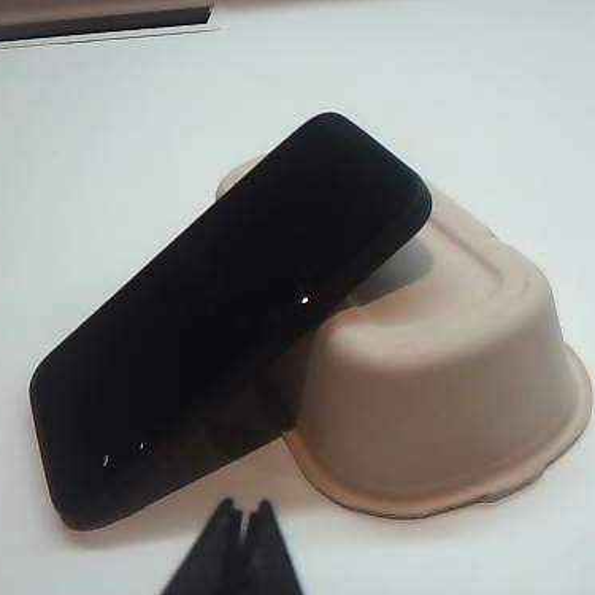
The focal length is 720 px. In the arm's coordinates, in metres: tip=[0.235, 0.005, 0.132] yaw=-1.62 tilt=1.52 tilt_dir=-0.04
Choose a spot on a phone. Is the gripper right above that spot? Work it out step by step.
Phone: pixel (219, 316)
Spot straight below the gripper: below the picture
Offset right in the picture ≈ -0.034 m
Offset up in the picture ≈ 0.134 m
Picture right, in the arm's axes = (cos(yaw), sin(yaw)) = (cos(-1.62), sin(-1.62)) = (-0.049, -0.999)
Picture up, in the arm's axes = (-sin(yaw), cos(yaw)) = (0.999, -0.049)
Move = offset right * picture right + offset up * picture up = -0.034 * (-0.049, -0.999) + 0.134 * (0.999, -0.049) = (0.136, 0.027) m
Goal = tip + move = (0.235, 0.005) + (0.136, 0.027) = (0.371, 0.032) m
Distance to move = sqrt(0.136^2 + 0.027^2) = 0.139 m
Lined up (within 0.02 m)? 0.139 >= 0.02, so no
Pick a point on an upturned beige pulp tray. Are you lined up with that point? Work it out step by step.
Upturned beige pulp tray: pixel (449, 380)
Spot straight below the gripper: below the picture
Offset right in the picture ≈ 0.041 m
Offset up in the picture ≈ 0.104 m
Picture right, in the arm's axes = (cos(yaw), sin(yaw)) = (cos(-1.62), sin(-1.62)) = (-0.049, -0.999)
Picture up, in the arm's axes = (-sin(yaw), cos(yaw)) = (0.999, -0.049)
Move = offset right * picture right + offset up * picture up = 0.041 * (-0.049, -0.999) + 0.104 * (0.999, -0.049) = (0.102, -0.046) m
Goal = tip + move = (0.235, 0.005) + (0.102, -0.046) = (0.337, -0.041) m
Distance to move = sqrt(0.102^2 + (-0.046)^2) = 0.112 m
Lined up (within 0.02 m)? 0.112 >= 0.02, so no
